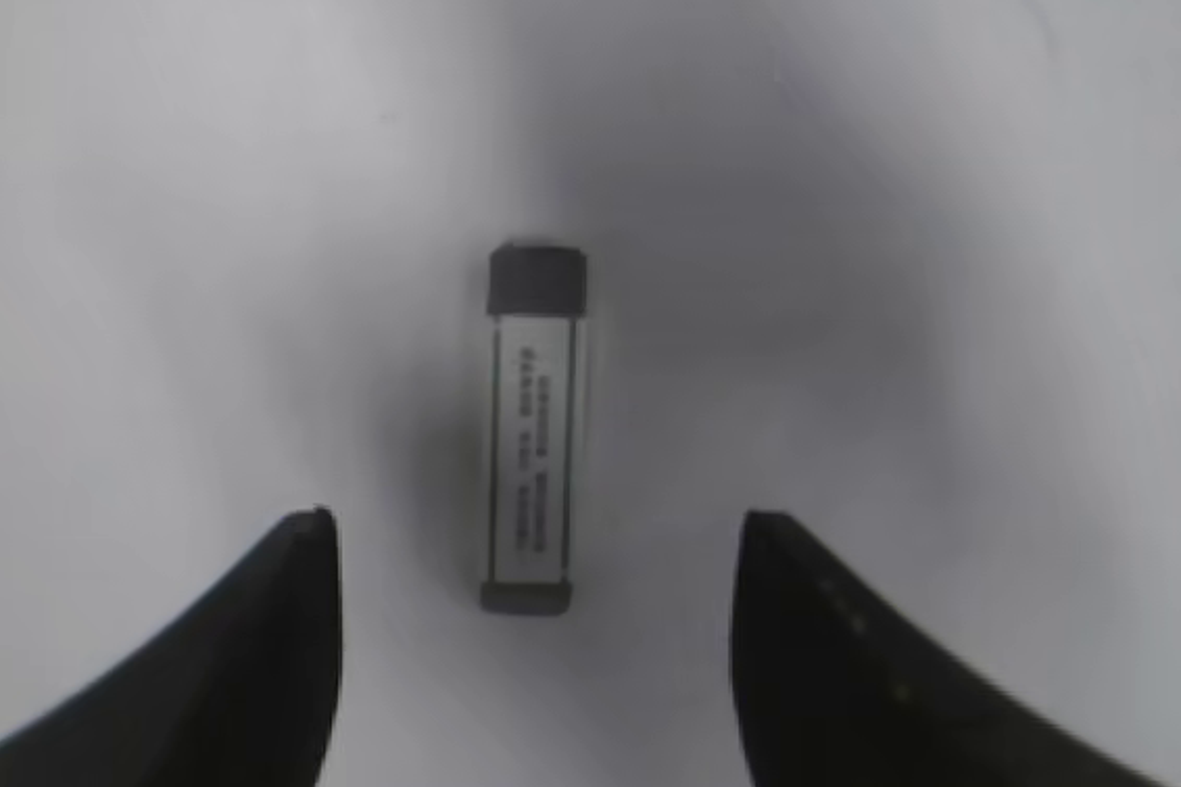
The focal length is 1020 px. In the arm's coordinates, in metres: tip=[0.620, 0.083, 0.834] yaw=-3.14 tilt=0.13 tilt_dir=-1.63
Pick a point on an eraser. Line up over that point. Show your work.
Eraser: at (539, 422)
Spot straight below the gripper: (530, 464)
Offset right in the picture ~ 0.002 m
Offset up in the picture ~ 0.007 m
Picture right, in the arm's axes = (cos(yaw), sin(yaw)) = (cos(-3.14), sin(-3.14)) = (-1.000, -0.002)
Picture up, in the arm's axes = (-sin(yaw), cos(yaw)) = (0.002, -1.000)
Move = offset right * picture right + offset up * picture up = 0.002 * (-1.000, -0.002) + 0.007 * (0.002, -1.000) = (-0.002, -0.007) m
New position = tip + move = (0.620, 0.083) + (-0.002, -0.007) = (0.618, 0.076) m
Length of the move = sqrt((-0.002)**2 + (-0.007)**2) = 0.007 m
Lined up already (within 0.02 m)? 0.007 < 0.02, so yes
